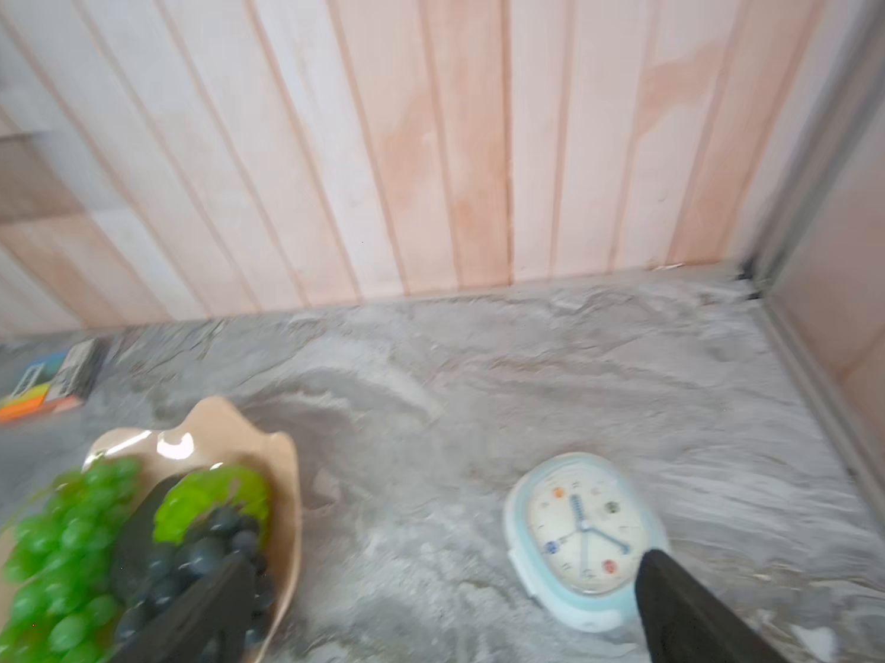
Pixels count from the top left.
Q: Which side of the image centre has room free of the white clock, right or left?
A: left
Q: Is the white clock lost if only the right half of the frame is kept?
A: no
